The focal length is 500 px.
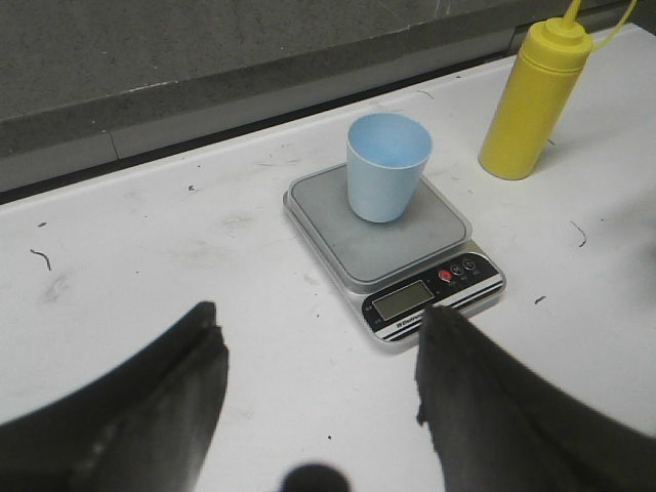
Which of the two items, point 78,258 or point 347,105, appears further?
point 347,105

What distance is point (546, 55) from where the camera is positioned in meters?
0.47

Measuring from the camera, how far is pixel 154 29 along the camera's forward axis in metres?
0.58

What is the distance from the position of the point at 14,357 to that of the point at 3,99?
239 mm

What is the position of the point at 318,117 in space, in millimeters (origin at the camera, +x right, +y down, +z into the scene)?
(-14, -136, 647)

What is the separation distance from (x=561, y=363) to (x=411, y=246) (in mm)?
161

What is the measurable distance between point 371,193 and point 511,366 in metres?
0.36

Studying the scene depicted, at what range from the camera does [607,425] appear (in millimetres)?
71

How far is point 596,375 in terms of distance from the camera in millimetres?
429

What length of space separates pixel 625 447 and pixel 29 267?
51.0 centimetres

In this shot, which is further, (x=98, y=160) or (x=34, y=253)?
(x=98, y=160)

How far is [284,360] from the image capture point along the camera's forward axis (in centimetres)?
42.1

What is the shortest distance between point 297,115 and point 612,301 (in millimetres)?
411

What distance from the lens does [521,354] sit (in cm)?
43.9

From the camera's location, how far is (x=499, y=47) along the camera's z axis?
76.4 cm

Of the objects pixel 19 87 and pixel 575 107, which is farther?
pixel 575 107

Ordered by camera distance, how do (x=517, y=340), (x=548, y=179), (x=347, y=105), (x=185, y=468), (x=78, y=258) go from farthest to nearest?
(x=347, y=105)
(x=548, y=179)
(x=78, y=258)
(x=517, y=340)
(x=185, y=468)

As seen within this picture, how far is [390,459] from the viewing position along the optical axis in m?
0.37

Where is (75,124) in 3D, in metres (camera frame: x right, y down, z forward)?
(-0.247, -0.096, 0.494)

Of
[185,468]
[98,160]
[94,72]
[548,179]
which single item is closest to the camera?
[185,468]

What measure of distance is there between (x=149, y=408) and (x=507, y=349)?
0.42 meters

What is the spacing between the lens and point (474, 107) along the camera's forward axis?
68.6 centimetres

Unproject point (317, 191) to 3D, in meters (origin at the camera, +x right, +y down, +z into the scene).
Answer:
(-0.012, -0.032, 0.504)
